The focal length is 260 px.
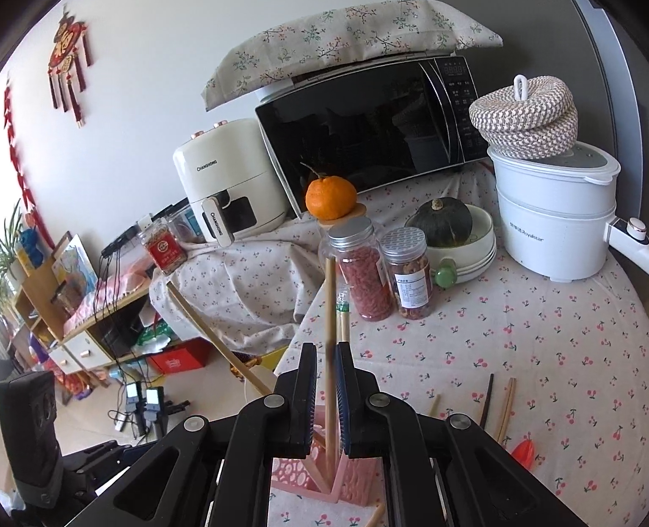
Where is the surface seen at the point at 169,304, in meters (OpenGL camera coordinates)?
(-0.422, -0.104, -0.616)

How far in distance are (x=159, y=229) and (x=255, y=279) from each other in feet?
1.07

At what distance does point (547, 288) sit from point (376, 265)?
26.9 cm

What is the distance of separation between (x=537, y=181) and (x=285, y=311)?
0.60m

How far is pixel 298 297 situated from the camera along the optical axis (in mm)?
606

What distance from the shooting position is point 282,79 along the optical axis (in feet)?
1.20

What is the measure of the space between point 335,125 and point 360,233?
0.859ft

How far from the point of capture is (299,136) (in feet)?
1.47

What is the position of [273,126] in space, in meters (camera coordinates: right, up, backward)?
(-0.094, 0.258, -0.433)

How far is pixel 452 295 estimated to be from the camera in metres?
0.36

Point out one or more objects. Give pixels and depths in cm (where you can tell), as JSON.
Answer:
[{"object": "microwave", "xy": [367, 117], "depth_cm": 43.5}, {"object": "holder", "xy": [357, 482], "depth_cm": 15.6}, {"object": "squash", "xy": [445, 223], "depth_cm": 35.1}, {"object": "chopstick", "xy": [330, 325]}]

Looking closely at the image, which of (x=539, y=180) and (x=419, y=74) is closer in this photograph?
(x=539, y=180)

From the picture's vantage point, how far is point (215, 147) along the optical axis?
1.640 ft

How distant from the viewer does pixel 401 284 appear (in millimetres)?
320

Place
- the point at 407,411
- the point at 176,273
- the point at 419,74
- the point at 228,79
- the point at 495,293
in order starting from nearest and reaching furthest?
the point at 407,411 → the point at 495,293 → the point at 228,79 → the point at 419,74 → the point at 176,273

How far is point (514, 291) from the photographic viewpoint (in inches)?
12.15

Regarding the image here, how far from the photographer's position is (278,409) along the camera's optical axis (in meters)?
0.07

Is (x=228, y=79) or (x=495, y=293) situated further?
(x=228, y=79)
